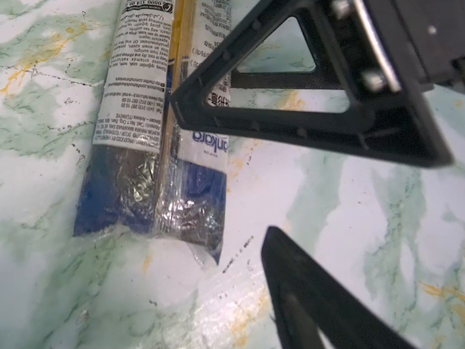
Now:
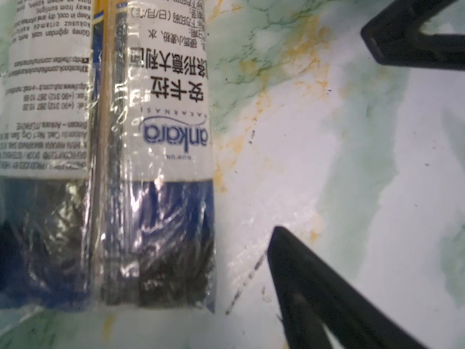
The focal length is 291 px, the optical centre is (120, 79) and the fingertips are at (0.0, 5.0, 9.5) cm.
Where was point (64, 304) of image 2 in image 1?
[138, 225]
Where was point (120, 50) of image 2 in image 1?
[183, 83]
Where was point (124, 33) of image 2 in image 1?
[186, 74]
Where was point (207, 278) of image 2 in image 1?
[219, 236]
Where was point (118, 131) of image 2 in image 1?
[178, 130]
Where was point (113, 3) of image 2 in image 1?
[181, 55]
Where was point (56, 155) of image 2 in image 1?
[141, 136]
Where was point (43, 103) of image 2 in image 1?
[135, 104]
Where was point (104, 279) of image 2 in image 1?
[162, 216]
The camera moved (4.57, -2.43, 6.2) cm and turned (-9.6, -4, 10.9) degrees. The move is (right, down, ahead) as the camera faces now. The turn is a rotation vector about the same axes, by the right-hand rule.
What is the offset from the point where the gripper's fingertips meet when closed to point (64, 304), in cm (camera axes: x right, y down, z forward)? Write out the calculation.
In image 1: (138, 225)
Lens distortion: small
Without the rotation = (138, 225) rotated by (9.6, 4, -10.9) degrees = (178, 162)
Parallax in y = 162 − 304 = -142 px
Pixels from centre = 162 − 79 = 83 px
Depth = (focal length × move down − pixels from centre × move ahead) / parallax = (291 × (-2.43) − 83 × 6.2) / (-142) = (-707.13 − 514.6) / (-142) = -1221.73 / (-142) = 8.6 cm
Right of the camera ≈ -1.7 cm
Down from the camera ≈ 6.3 cm
From the fingertips = (right, down, depth) − fingertips = (-1.7, 6.3, 8.6) − (0.0, 5.0, 9.5) = (-1.7, 1.3, -0.9) cm
Is that point where the fingertips would close? yes
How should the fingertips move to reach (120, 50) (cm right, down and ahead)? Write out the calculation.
In image 1: (183, 83)
Lens distortion: small
Without the rotation = (183, 83) rotated by (9.6, 4, -10.9) degrees = (201, 19)
Parallax in x = 201 − 120 = 81 px
Pixels from centre = 201 − 120 = 81 px
Depth = (focal length × move right − pixels from centre × move ahead) / parallax = (291 × 4.57 − 81 × 6.2) / 81 = (1329.87 − 502.2) / 81 = 827.67 / 81 = 10.2 cm
Right of the camera = (x − centre x) × depth / focal length = (120 − 120) × 10.2 / 291 = 0.0 cm
Down from the camera = (y − centre y) × depth / focal length = (50 − 79) × 10.2 / 291 = -1.0 cm
From the fingertips = (right, down, depth) − fingertips = (0.0, -1.0, 10.2) − (0.0, 5.0, 9.5) = (0.0, -6.0, 0.7) cm
Is that point where the fingertips would close? no
